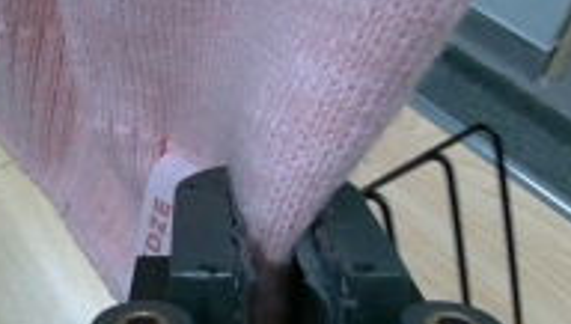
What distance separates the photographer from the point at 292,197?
88mm

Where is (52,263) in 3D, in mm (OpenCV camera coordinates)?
(-147, 64, 391)

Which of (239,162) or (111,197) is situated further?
(111,197)

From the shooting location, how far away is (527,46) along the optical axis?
1.49 meters

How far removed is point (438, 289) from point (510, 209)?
0.09 metres

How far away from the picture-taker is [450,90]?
145.3 centimetres

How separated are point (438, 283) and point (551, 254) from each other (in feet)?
0.27

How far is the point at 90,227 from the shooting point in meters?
0.16

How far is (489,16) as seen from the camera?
1529 mm

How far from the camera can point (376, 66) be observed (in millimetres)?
79

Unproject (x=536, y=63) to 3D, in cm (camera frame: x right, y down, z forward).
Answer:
(54.3, -21.4, 149.7)

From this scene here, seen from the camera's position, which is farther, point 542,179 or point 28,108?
point 542,179

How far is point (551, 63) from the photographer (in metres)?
1.48

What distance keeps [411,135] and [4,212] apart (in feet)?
0.98

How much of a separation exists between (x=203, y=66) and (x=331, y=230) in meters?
0.04

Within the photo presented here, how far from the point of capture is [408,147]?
19.25 inches

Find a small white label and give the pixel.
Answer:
(159, 224)

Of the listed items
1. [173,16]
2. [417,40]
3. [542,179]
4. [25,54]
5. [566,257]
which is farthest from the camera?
[542,179]
